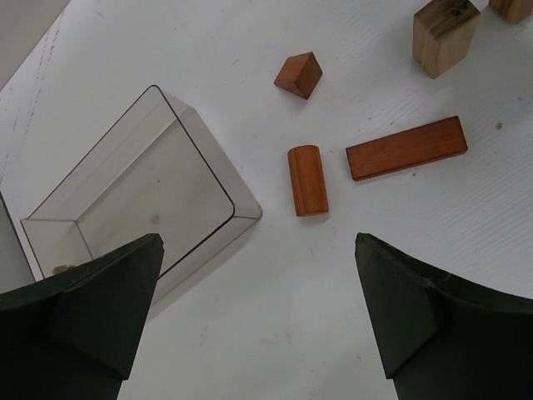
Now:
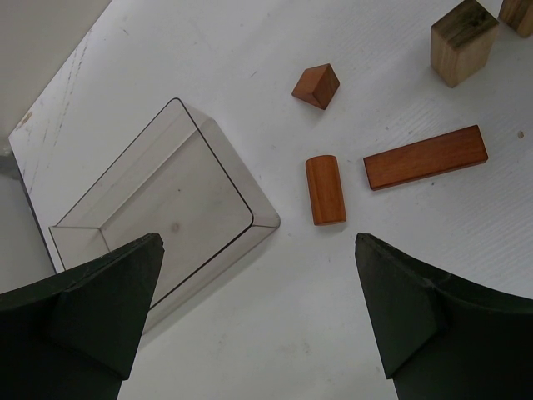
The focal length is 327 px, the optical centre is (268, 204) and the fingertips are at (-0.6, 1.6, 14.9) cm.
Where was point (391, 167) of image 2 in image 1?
[373, 158]
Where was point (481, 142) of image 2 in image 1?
[461, 133]
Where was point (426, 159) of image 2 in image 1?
[407, 150]
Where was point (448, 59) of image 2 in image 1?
[430, 49]
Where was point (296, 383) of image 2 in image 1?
[279, 375]
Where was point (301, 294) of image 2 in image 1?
[284, 286]
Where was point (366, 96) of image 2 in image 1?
[349, 86]
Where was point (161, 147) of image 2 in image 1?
[139, 137]
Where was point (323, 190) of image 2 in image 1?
[305, 181]
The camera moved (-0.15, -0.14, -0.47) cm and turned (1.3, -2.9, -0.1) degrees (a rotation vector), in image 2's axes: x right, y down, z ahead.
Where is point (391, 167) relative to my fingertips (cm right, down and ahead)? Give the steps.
Match in image 1: (373, 158)
Lens distortion: small
With the camera's turn undone = (373, 158) rotated by (-1.3, 2.9, 0.1) degrees = (391, 165)
Disparity in y = 165 - 167 = -2 px, too small to triangulate
Estimated depth ≈ 27.3 cm
Right of the camera = (x - centre x) * depth / focal length = (391 - 268) * 27.3 / 327 = 10.3 cm
Down from the camera = (y - centre y) * depth / focal length = (167 - 204) * 27.3 / 327 = -3.1 cm
From the fingertips = (right, down, depth) - fingertips = (10.3, -3.1, 27.3) - (-0.6, 1.6, 14.9) = (10.9, -4.7, 12.4) cm
Between the fingers? no
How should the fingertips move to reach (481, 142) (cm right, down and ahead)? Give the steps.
Match in image 1: (461, 133)
Lens distortion: small
With the camera's turn undone = (461, 133) rotated by (-1.3, 2.9, 0.1) degrees = (483, 139)
Disparity in y = 139 - 142 = -3 px, too small to triangulate
Estimated depth ≈ 24.7 cm
Right of the camera ≈ 16.3 cm
Down from the camera ≈ -4.7 cm
From the fingertips = (right, down, depth) - fingertips = (16.3, -4.7, 24.7) - (-0.6, 1.6, 14.9) = (16.9, -6.3, 9.8) cm
Between the fingers? no
